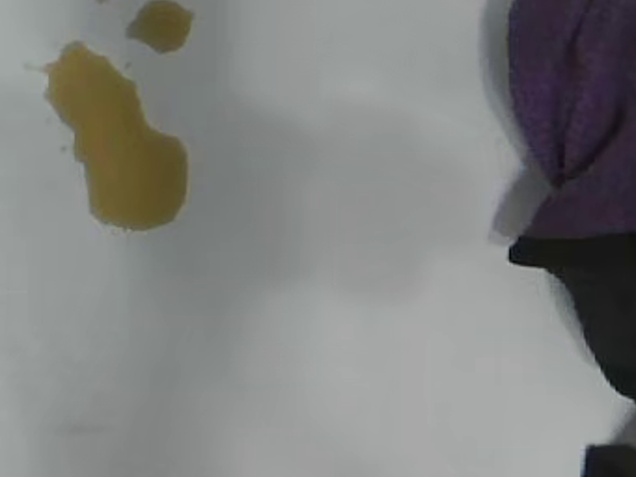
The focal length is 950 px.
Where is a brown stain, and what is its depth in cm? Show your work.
Position in the image: (135, 163)
Edges: (86, 48), (156, 226)
Span in pixels = sqrt((156 - 86)**2 + (226 - 48)**2) = 191 px
True span ~ 7.1 cm
Distance = focal length * true span / span in pixels = 950 * 7.1 / 191 = 35.3 cm
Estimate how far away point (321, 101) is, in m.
0.314
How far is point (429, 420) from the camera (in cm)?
30.3
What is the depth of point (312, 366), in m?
0.316
